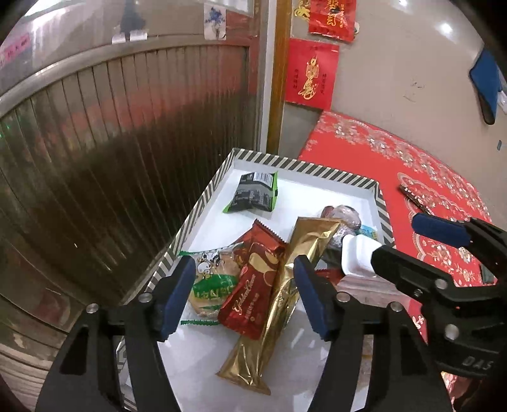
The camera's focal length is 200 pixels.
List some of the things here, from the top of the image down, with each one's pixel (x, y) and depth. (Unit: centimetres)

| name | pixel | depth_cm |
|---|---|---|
| red snack packet | [312, 66] | 52.2 |
| black green snack packet | [258, 190] | 22.6 |
| red snack packet | [259, 233] | 19.3 |
| green clear snack packet | [218, 271] | 14.0 |
| red snack packet | [334, 275] | 15.1 |
| red snack packet | [244, 312] | 11.6 |
| white box | [192, 356] | 12.6 |
| gold foil snack packet | [244, 366] | 11.0 |

